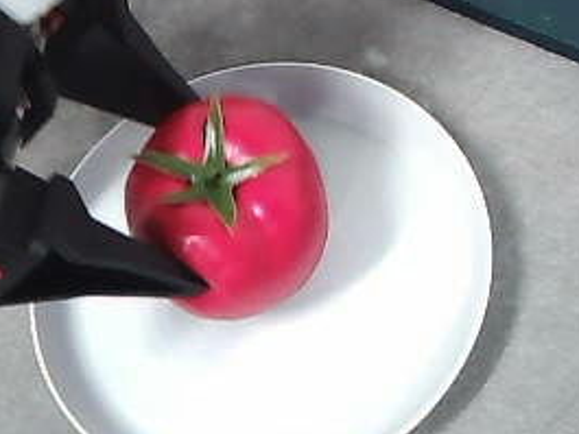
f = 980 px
farther one between the surface at <202, 1> and the surface at <173, 227>: The surface at <202, 1>
farther-by the surface at <223, 382> vs the surface at <22, 31>: 9.3 cm
farther of the tomato at <237, 214> and the surface at <22, 38>: The tomato at <237, 214>
